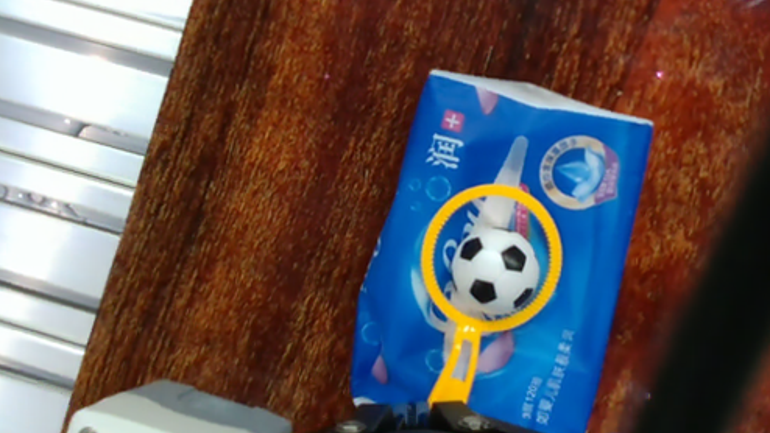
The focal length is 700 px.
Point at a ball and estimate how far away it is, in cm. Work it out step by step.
Pixel: (496, 265)
Endpoints: (464, 239), (526, 301)
Size in the image = √((526 - 464)² + (301 - 239)²) = 88 px
Actual size ≈ 3.4 cm
Depth = focal length · actual size / size in the image = 700 · 3.4 / 88 = 27.0 cm
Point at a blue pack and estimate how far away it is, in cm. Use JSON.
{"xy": [493, 123], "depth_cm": 28.8}
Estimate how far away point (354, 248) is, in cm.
33.3
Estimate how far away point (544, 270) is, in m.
0.288
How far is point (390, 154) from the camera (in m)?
0.334
